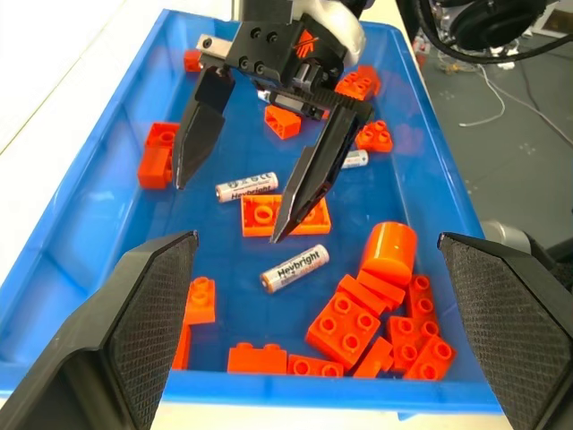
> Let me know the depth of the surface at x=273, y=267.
9.0 in
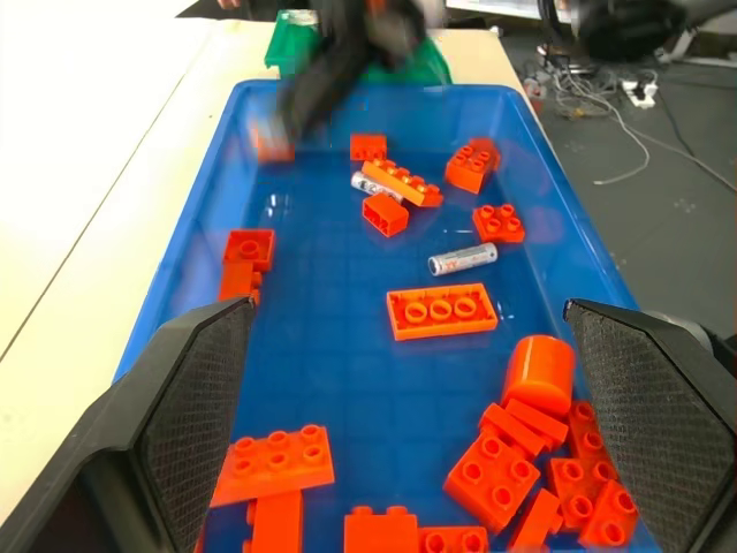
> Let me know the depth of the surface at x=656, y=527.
2.8 in
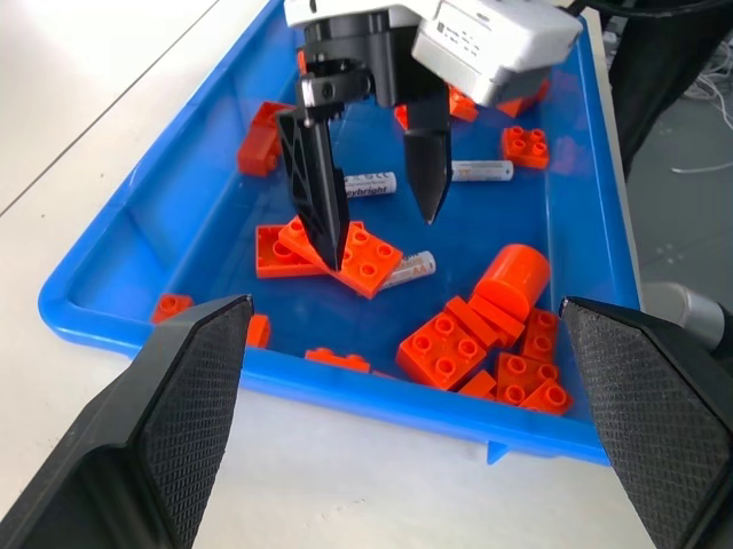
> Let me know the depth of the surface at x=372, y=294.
8.9 in
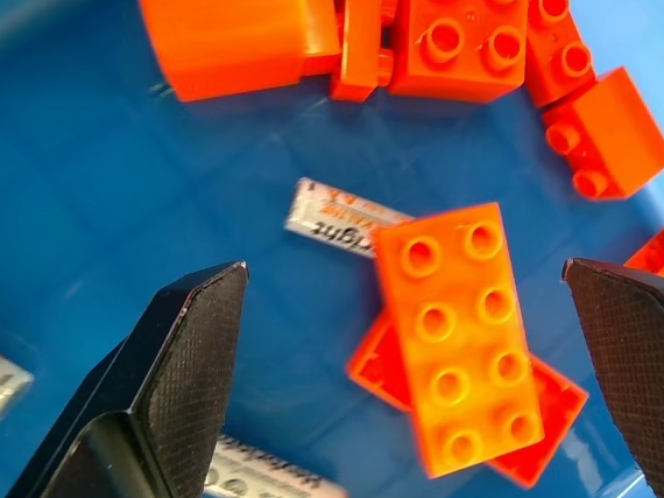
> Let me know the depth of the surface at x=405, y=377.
4.5 in
